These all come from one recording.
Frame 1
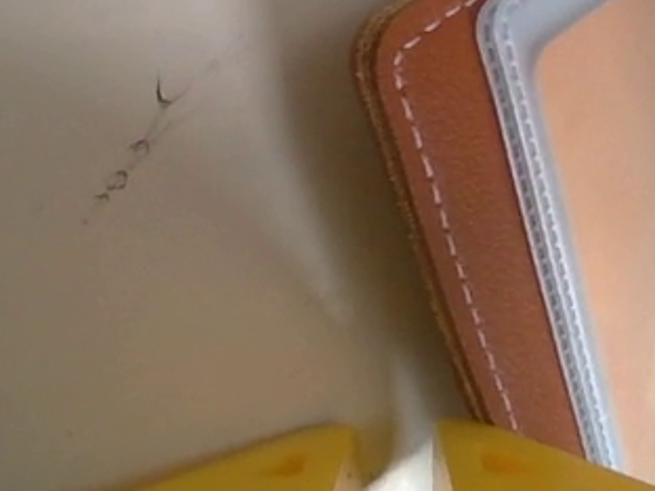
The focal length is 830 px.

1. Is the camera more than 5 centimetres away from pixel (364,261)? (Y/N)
Y
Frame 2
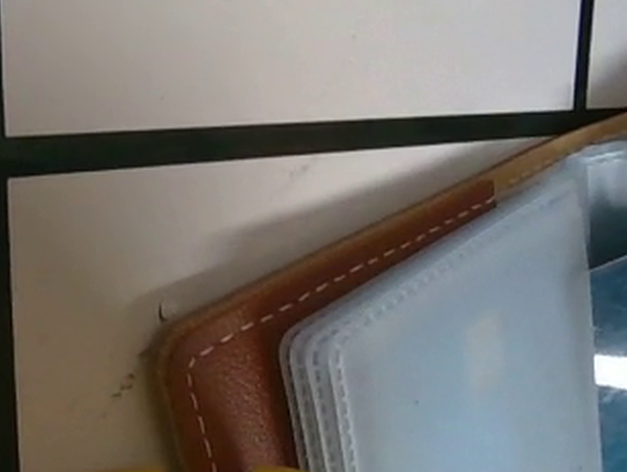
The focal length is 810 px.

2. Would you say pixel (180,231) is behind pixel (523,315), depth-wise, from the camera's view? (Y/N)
N
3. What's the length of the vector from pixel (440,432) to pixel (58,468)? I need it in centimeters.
5.0 centimetres
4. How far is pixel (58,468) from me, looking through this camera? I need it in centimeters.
8.3 centimetres
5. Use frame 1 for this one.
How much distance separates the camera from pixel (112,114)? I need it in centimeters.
7.1 centimetres
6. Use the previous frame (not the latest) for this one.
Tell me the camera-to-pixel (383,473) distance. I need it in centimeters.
10.0 centimetres
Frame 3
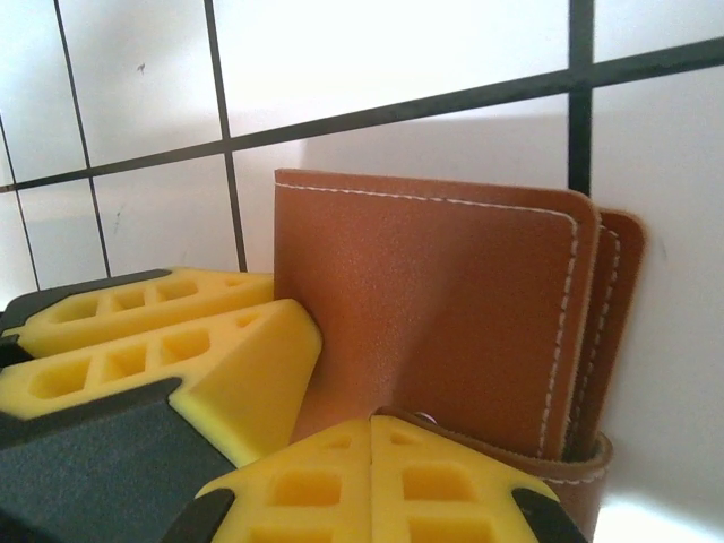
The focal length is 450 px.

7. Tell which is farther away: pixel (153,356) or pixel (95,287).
Pixel (95,287)
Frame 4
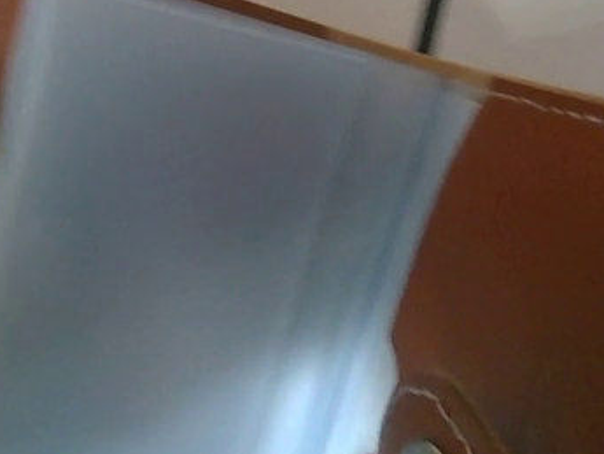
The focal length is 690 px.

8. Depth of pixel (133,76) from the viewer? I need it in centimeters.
9.8 centimetres
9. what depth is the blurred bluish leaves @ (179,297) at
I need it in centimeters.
11.1 centimetres
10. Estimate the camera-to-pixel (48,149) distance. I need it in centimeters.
9.5 centimetres
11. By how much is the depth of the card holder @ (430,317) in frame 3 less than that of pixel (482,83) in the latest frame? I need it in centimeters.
3.7 centimetres
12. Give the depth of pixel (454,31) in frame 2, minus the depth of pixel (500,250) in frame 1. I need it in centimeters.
3.6 centimetres
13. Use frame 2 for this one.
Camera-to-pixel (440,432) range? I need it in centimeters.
10.9 centimetres
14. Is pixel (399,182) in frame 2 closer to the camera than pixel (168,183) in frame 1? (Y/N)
N
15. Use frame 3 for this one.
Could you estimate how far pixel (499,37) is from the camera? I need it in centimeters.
8.4 centimetres
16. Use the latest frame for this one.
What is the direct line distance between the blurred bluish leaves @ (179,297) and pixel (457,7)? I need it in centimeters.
6.9 centimetres
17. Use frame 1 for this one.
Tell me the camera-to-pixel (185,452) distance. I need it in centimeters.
8.4 centimetres
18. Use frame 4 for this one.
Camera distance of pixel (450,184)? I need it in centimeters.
12.4 centimetres
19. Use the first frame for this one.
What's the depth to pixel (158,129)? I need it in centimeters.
7.3 centimetres
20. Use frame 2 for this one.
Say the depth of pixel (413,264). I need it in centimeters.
10.6 centimetres
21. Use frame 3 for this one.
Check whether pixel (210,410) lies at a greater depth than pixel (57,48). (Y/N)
N
